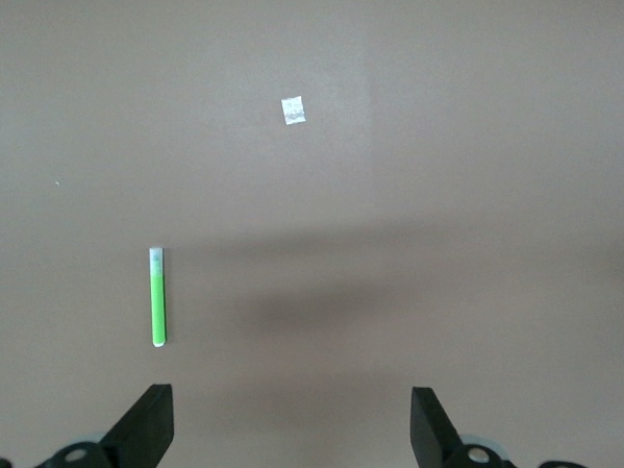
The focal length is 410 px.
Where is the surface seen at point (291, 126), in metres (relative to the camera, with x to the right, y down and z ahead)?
(-0.025, -0.129, 0.490)

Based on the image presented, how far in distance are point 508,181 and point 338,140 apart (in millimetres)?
221

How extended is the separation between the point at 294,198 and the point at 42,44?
0.341m

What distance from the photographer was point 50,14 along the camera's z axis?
469 millimetres

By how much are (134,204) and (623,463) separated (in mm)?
772

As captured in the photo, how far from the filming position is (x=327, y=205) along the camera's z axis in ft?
1.662

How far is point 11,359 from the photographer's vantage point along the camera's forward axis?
543 mm

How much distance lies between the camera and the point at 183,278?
523 mm

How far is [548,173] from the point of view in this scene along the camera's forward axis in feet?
1.637

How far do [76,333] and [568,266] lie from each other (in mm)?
657

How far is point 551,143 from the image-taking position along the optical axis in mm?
492

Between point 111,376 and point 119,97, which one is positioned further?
point 111,376

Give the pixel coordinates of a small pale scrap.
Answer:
[292,109]

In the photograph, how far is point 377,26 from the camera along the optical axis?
47.0cm

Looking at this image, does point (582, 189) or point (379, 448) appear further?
point (379, 448)

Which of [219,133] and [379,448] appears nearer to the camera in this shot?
[219,133]

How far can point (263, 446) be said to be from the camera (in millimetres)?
566

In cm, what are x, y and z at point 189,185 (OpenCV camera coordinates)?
(-15.2, -6.0, 50.2)
